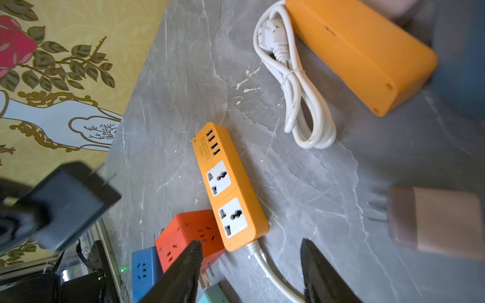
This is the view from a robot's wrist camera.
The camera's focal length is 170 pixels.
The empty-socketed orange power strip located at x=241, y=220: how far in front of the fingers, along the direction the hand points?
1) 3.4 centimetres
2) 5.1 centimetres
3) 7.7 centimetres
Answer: 3
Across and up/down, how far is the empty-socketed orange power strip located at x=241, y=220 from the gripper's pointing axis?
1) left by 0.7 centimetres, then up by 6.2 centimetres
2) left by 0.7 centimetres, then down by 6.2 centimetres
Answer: 2
